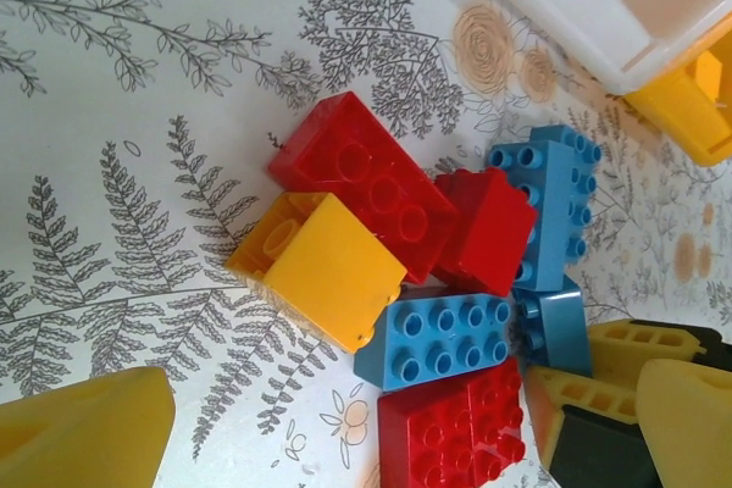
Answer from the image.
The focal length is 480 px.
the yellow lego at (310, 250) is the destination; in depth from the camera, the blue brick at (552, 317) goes closer
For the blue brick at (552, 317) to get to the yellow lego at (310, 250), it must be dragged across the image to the left.
